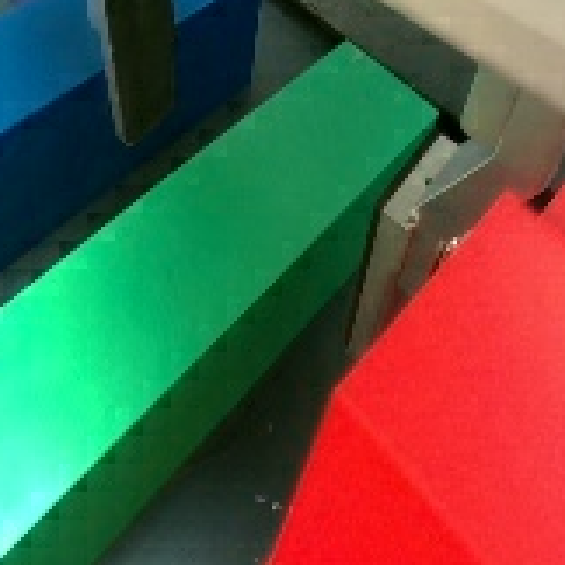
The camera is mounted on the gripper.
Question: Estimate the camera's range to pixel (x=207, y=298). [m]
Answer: ~0.128 m

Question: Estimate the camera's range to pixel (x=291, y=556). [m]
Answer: ~0.065 m

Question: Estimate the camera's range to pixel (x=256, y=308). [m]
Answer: ~0.133 m

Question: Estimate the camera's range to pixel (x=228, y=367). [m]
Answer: ~0.135 m

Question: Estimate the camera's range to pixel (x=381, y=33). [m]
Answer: ~0.241 m

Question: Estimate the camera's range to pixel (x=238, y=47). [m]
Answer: ~0.213 m

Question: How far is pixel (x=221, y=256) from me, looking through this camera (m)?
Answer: ~0.135 m

